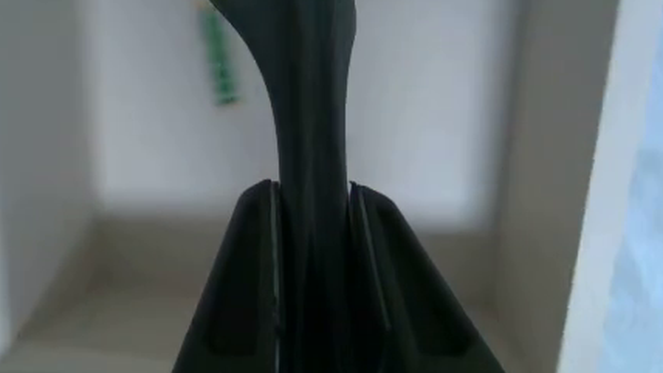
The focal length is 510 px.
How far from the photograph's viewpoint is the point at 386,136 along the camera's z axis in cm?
41.4

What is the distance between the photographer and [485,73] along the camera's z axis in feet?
1.32

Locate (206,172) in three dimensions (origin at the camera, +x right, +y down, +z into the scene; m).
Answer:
(-0.105, -0.011, 0.414)

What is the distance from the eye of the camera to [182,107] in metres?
0.40

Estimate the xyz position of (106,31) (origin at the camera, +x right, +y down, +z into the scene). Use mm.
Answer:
(-177, -121, 383)

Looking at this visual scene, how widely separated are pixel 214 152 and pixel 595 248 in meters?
0.28

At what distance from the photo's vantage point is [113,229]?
1.348 ft

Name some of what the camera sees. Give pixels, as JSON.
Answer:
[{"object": "spoon", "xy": [288, 76]}]

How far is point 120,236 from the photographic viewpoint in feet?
1.35

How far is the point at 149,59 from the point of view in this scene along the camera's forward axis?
0.39 m

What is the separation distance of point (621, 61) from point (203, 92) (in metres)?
0.28

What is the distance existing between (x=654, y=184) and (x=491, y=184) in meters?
0.47

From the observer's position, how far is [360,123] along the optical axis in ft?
1.35

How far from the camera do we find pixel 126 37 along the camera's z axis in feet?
1.27

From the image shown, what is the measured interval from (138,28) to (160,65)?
32mm
